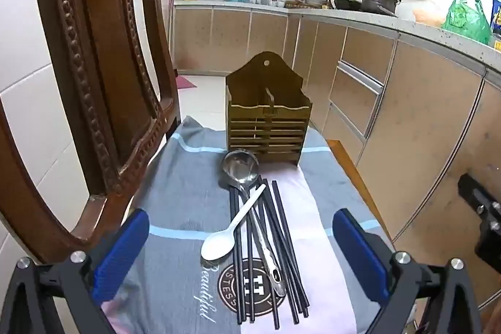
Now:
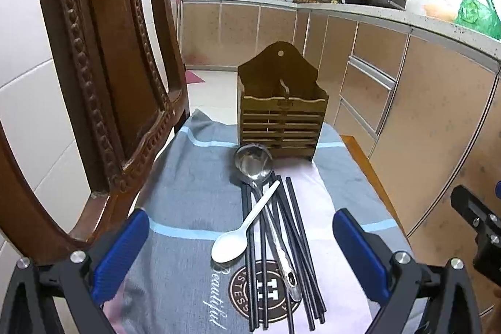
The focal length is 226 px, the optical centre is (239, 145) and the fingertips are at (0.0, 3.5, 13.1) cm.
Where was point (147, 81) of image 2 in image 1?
[140, 91]
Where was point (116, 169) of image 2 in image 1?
[113, 174]
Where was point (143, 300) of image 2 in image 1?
[137, 295]
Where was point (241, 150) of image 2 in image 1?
[229, 155]
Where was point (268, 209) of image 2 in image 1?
[254, 211]
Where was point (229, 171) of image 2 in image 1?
[218, 175]
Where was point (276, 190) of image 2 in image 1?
[262, 193]
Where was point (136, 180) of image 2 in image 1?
[130, 184]
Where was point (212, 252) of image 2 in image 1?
[201, 251]
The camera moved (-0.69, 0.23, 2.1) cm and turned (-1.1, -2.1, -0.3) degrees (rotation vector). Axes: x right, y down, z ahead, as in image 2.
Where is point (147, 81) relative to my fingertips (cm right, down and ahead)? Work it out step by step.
Match in image 1: (140, 91)
Lens distortion: too large to triangulate
Estimated depth ≈ 29.2 cm
Right of the camera ≈ -13.1 cm
Down from the camera ≈ -9.1 cm
From the fingertips = (right, down, depth) - fingertips = (-13.1, -9.1, 29.2) - (0.0, 3.5, 13.1) = (-13.1, -12.6, 16.1) cm
Between the fingers? no
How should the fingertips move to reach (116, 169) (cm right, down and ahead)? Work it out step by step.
Match in image 1: (113, 174)
Lens distortion: too large to triangulate
Estimated depth ≈ 21.0 cm
Right of the camera ≈ -12.9 cm
Down from the camera ≈ 2.5 cm
From the fingertips = (right, down, depth) - fingertips = (-12.9, 2.5, 21.0) - (0.0, 3.5, 13.1) = (-12.9, -1.0, 7.9) cm
Between the fingers? no
